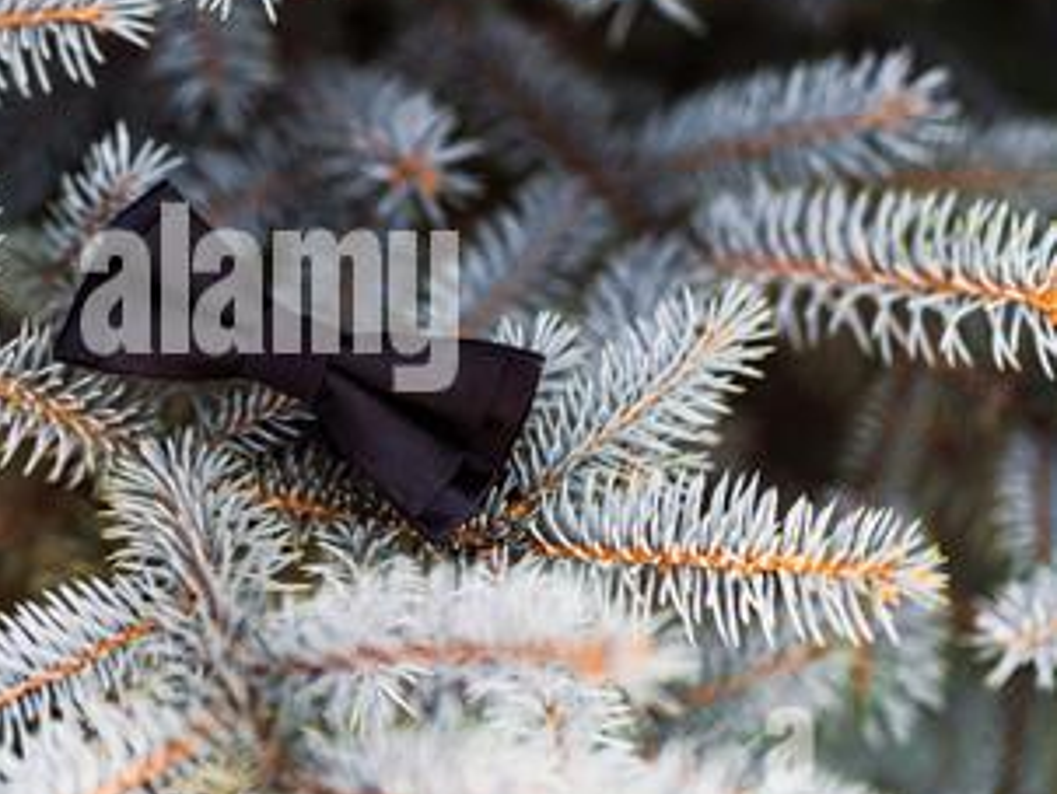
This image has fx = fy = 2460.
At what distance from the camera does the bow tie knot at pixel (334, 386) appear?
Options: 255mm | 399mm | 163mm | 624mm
624mm

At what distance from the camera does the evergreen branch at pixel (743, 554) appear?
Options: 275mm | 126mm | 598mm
598mm

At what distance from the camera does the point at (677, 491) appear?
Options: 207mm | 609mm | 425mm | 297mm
609mm

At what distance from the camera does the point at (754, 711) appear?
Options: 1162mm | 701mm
701mm

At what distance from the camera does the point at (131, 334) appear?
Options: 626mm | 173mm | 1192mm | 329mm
626mm

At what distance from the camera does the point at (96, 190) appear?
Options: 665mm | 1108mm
665mm

